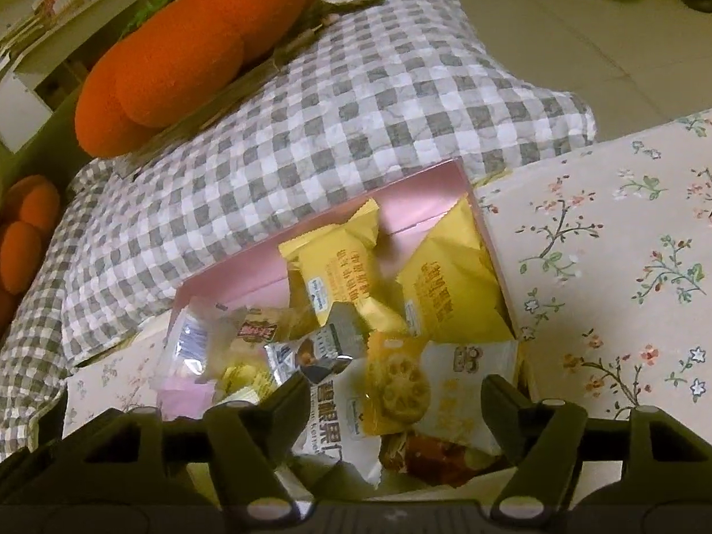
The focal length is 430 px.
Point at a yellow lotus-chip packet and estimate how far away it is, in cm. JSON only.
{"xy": [450, 286], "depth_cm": 20.7}
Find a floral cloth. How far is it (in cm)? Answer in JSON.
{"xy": [680, 266], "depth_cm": 21.5}
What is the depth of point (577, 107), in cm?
29.8
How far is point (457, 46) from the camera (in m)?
0.34
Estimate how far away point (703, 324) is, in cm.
19.2
